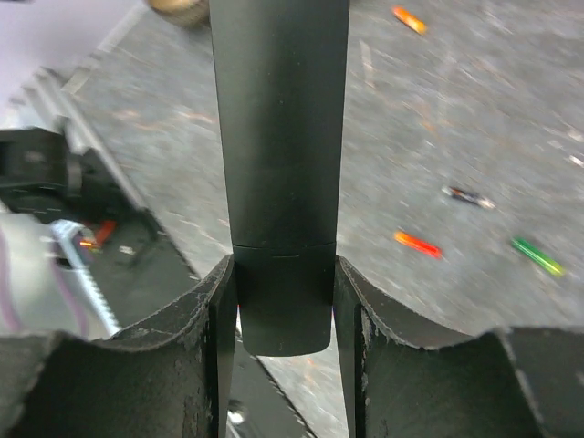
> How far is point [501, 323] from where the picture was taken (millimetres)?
around 309 millimetres
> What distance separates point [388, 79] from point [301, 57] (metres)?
around 0.340 metres
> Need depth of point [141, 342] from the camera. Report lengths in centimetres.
around 6.4 centimetres
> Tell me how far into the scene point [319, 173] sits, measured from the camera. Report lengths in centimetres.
around 11.4 centimetres
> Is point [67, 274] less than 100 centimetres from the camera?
yes
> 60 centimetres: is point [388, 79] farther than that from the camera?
no
